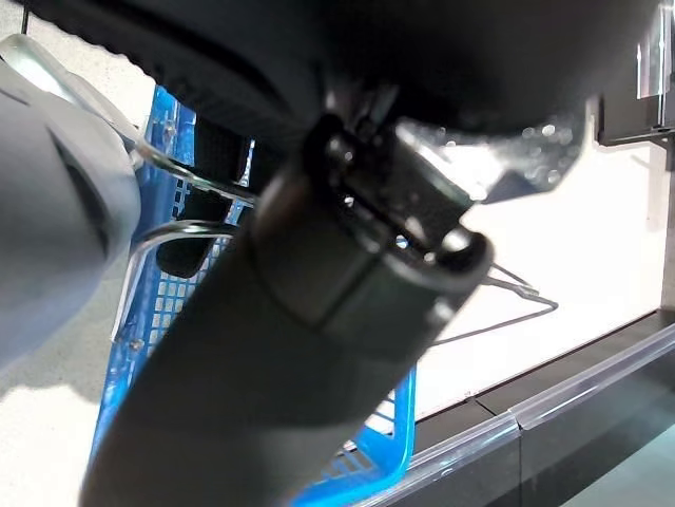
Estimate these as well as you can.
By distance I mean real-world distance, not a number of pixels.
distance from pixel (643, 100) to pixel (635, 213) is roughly 36.1 cm
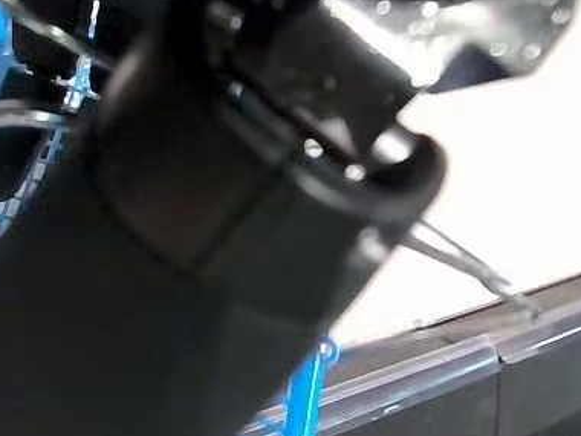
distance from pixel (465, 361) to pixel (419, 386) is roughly 8.9 cm
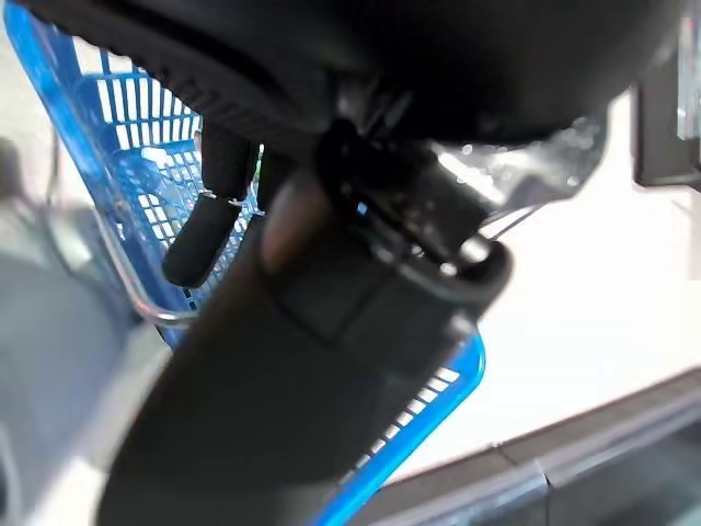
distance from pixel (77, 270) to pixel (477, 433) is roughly 77.7 cm
